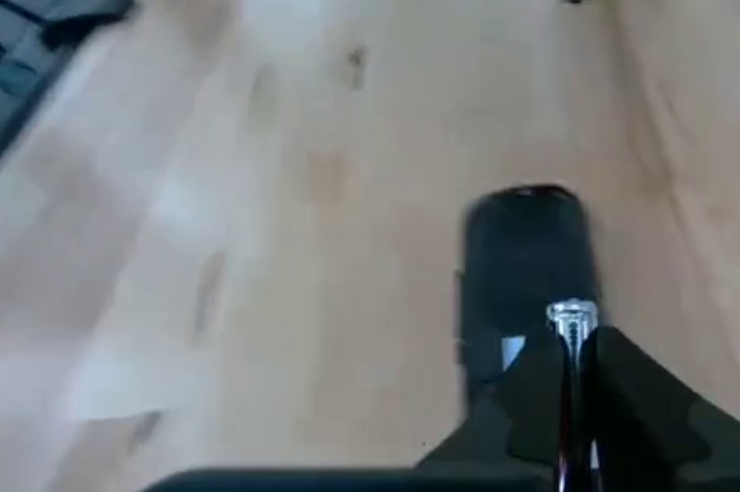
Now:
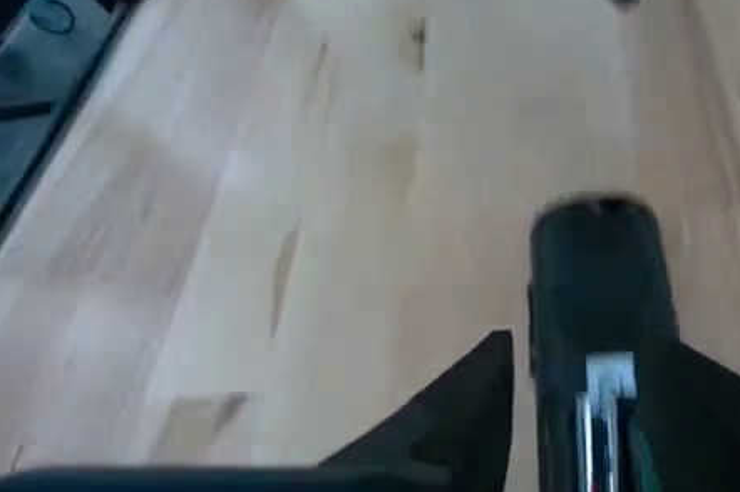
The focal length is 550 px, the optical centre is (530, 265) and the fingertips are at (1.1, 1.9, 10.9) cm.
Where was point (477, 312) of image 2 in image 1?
[404, 311]
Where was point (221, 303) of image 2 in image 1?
[146, 325]
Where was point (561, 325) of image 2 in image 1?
[490, 310]
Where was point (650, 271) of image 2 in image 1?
[578, 254]
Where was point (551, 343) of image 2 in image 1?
[480, 329]
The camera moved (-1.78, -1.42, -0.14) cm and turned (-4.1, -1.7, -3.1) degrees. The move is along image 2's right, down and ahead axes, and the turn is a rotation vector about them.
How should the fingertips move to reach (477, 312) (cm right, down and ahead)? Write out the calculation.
Same point in image 1: (404, 311)
Lens distortion: small
Corrected for the turn = (404, 311) rotated by (4.1, 1.7, 3.1) degrees = (420, 265)
Disparity in x = 420 − 477 = -57 px
Pixels from centre = 420 − 530 = -110 px
Depth = (focal length × move right − pixels from centre × move ahead) / disparity = (550 × (-1.78) − (-110) × (-0.14)) / (-57) = (-979 − 15.4) / (-57) = -994.4 / (-57) = 17.4 cm
Right of the camera = (x − centre x) × depth / focal length = (477 − 530) × 17.4 / 550 = -1.7 cm
Down from the camera = (y − centre y) × depth / focal length = (312 − 265) × 17.4 / 550 = 1.5 cm
Offset = (right, down, depth) − fingertips = (-1.7, 1.5, 17.4) − (1.1, 1.9, 10.9) = (-2.8, -0.4, 6.5) cm
Between the fingers? no
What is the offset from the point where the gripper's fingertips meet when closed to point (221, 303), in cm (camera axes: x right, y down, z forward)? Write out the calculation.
Same point in image 1: (146, 325)
Lens distortion: small
Corrected for the turn = (146, 325) rotated by (4.1, 1.7, 3.1) degrees = (170, 265)
Disparity in x = 170 − 221 = -51 px
Pixels from centre = 170 − 530 = -360 px
Depth = (focal length × move right − pixels from centre × move ahead) / disparity = (550 × (-1.78) − (-360) × (-0.14)) / (-51) = (-979 − 50.4) / (-51) = -1029.4 / (-51) = 20.2 cm
Right of the camera ≈ -11.5 cm
Down from the camera ≈ 1.4 cm
Offset = (right, down, depth) − fingertips = (-11.5, 1.4, 20.2) − (1.1, 1.9, 10.9) = (-12.6, -0.5, 9.3) cm
Between the fingers? no
